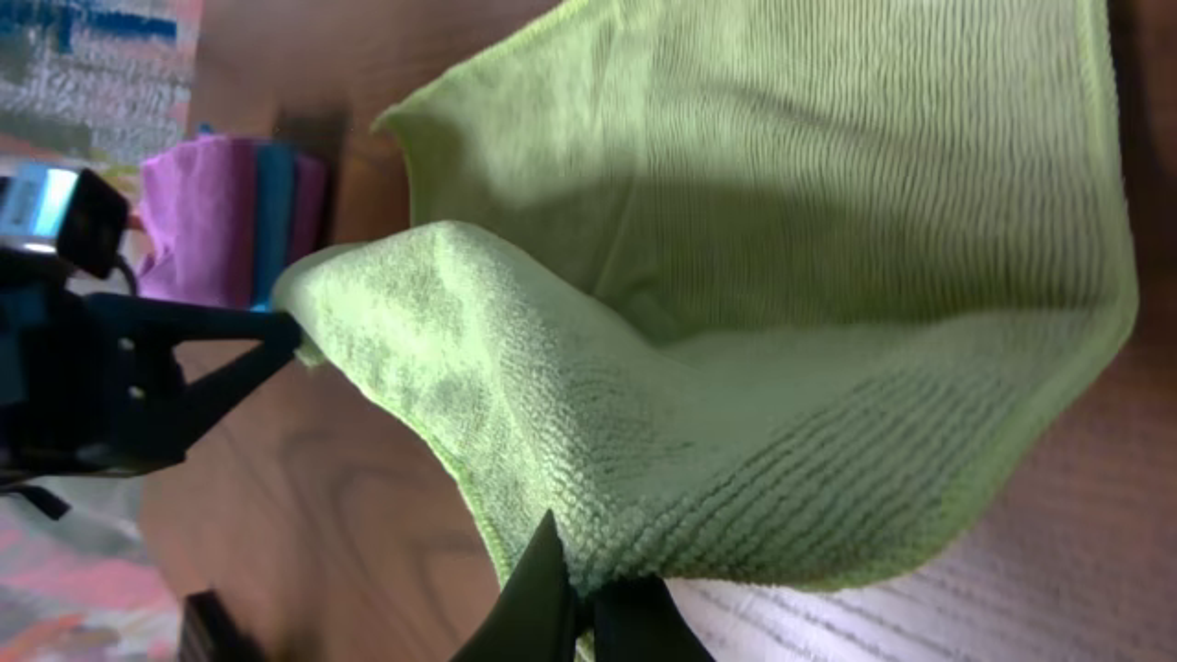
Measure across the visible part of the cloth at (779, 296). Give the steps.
Real size: about 30.8 cm
Edge pixels: (280, 296), (1135, 296)
Size in pixels = 1135 - 280 = 855 px
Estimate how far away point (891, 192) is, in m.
0.159
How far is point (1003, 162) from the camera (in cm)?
14.3
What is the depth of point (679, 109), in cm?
20.9
